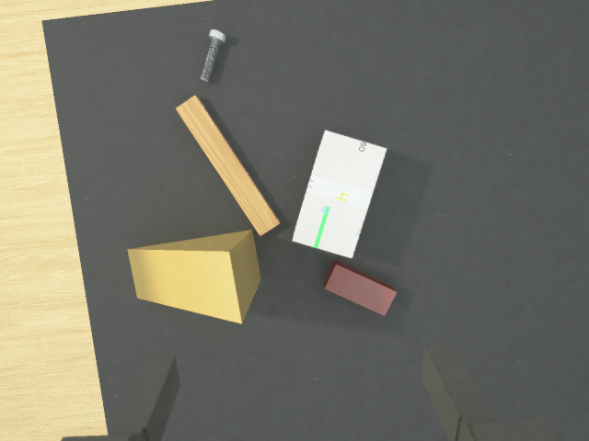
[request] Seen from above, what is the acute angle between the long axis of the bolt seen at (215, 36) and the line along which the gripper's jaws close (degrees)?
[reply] 69 degrees
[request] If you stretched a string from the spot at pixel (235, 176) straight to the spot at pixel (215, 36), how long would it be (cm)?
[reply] 13cm
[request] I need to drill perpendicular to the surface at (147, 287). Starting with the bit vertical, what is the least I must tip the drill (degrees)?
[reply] 43 degrees
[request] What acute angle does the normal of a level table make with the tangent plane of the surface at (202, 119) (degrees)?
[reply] 90 degrees
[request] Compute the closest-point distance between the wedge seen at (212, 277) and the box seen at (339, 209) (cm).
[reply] 4cm
